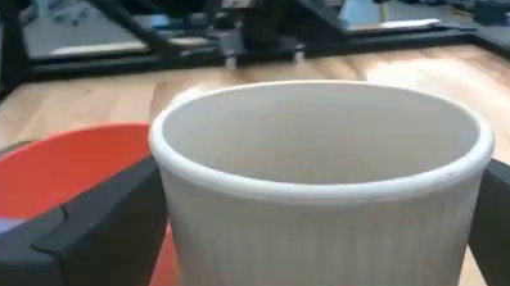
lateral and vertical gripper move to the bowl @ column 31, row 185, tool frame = left: 17.1 centimeters, down: 9.6 centimeters
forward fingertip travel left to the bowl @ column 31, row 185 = 14.3 centimeters
